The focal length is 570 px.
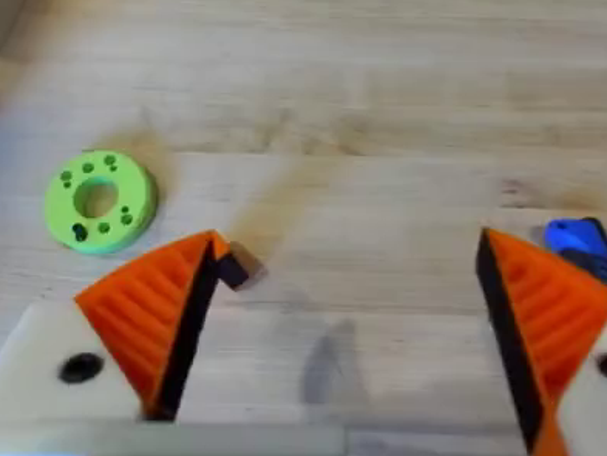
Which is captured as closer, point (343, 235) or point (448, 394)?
point (448, 394)

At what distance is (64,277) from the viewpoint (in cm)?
48.5

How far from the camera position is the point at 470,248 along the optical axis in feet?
1.52

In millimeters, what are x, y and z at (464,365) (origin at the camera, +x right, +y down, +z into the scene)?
(125, 107, 434)

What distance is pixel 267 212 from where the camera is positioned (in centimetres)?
48.6

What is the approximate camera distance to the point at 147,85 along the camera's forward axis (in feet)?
1.76

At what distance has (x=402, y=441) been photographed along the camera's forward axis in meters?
0.42

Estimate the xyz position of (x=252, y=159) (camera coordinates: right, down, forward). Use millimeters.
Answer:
(-45, -61, 503)

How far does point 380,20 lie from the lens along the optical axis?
21.14 inches

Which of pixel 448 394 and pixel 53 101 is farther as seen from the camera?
pixel 53 101

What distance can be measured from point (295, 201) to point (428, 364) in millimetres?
173

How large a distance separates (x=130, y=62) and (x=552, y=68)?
396 millimetres

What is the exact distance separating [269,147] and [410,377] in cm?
23.0

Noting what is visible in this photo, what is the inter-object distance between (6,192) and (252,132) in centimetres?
22.2

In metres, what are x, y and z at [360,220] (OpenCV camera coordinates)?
(0.049, -0.007, 0.477)

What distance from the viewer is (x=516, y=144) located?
1.593 feet

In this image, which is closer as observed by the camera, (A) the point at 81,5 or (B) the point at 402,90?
(B) the point at 402,90

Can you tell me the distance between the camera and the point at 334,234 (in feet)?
1.56

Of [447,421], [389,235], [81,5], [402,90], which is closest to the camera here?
[447,421]

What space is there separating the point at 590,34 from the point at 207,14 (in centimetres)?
36.7

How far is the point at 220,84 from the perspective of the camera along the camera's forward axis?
530mm

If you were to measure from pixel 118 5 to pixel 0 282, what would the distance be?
286mm

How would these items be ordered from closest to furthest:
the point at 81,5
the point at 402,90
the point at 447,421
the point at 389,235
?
the point at 447,421, the point at 389,235, the point at 402,90, the point at 81,5
